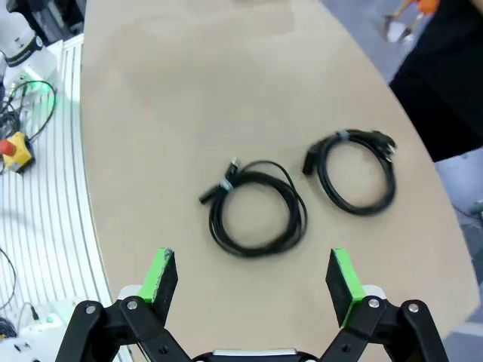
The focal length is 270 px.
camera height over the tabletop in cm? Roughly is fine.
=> 39 cm.
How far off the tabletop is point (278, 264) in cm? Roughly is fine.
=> 0 cm.
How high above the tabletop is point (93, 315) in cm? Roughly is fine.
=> 30 cm.
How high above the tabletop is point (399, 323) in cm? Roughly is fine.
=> 30 cm.
